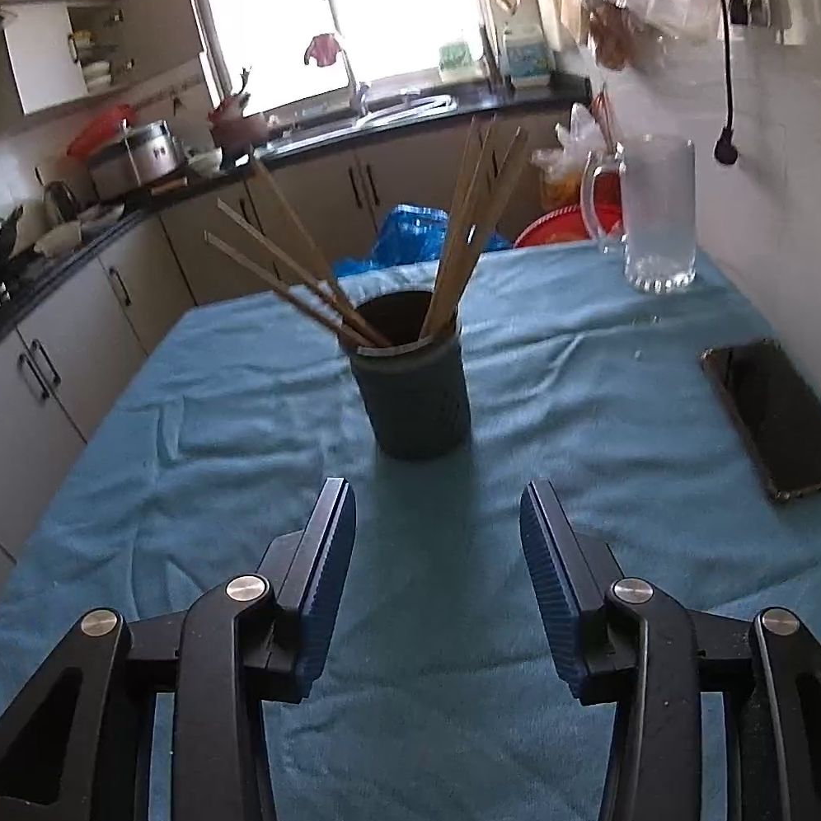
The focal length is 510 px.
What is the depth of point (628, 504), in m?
0.293
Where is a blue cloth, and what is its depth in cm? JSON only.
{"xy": [437, 738], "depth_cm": 19.7}
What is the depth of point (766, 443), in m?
0.292
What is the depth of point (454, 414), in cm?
35.3
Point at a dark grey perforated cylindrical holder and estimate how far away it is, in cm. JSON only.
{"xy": [414, 388], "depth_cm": 32.4}
